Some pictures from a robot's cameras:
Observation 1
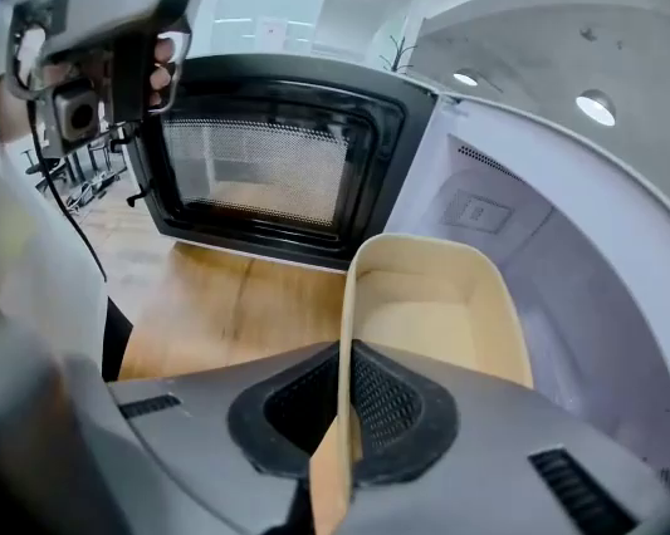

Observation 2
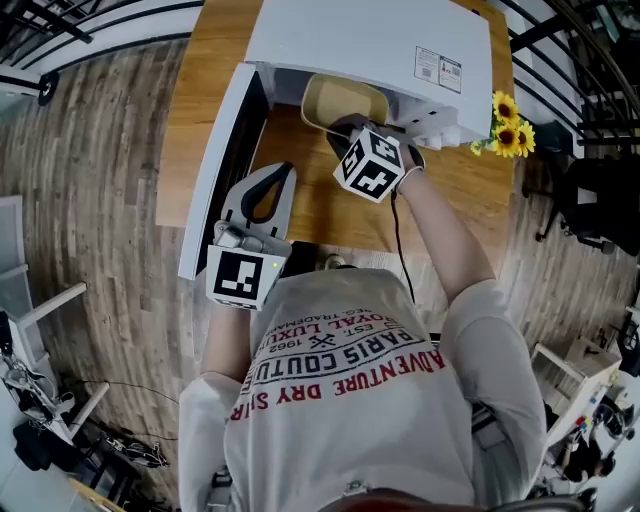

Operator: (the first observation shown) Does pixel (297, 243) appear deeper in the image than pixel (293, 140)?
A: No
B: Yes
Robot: B
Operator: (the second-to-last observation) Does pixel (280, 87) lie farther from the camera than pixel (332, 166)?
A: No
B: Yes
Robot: A
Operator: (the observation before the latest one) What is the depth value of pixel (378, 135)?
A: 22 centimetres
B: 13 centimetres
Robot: B
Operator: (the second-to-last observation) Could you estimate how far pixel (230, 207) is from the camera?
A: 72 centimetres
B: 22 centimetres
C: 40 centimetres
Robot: B
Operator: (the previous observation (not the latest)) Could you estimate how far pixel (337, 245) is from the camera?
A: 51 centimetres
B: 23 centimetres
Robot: B
